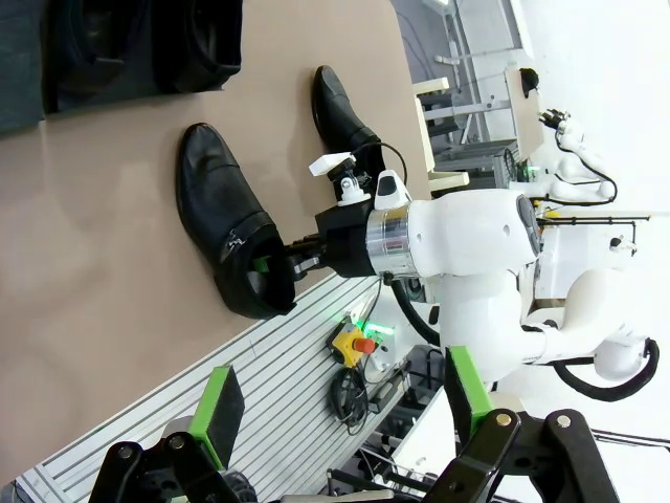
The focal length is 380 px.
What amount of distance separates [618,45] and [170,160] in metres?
3.856

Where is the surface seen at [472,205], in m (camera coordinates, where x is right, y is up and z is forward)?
(0.133, 0.051, 0.355)

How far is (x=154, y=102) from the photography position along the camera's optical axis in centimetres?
41.9

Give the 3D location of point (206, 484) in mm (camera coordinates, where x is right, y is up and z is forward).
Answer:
(-34, -59, 82)

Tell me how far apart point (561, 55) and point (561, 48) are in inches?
2.54

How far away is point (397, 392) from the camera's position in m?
1.151

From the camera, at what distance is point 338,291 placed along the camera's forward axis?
945mm

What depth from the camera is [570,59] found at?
2766 mm

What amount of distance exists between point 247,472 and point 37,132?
0.744 meters

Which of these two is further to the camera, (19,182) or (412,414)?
(412,414)

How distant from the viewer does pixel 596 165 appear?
189.4 cm

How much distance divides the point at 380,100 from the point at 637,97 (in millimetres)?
3272

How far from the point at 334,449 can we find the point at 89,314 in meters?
0.792

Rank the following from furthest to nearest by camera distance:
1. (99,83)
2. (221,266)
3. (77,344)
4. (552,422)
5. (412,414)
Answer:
(412,414) → (221,266) → (77,344) → (99,83) → (552,422)

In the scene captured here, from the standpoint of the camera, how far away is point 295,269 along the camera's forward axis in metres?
0.454

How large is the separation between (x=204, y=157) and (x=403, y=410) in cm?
215.3

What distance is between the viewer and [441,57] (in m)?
3.203

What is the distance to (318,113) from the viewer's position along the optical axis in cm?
64.5

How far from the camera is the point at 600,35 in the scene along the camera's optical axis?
2.465 m

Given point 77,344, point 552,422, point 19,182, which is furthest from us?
point 77,344

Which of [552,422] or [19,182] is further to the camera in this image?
[19,182]

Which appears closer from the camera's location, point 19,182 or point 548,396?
point 19,182

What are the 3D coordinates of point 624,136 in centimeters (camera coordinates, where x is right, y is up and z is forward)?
(264.8, 111.3, 266.3)
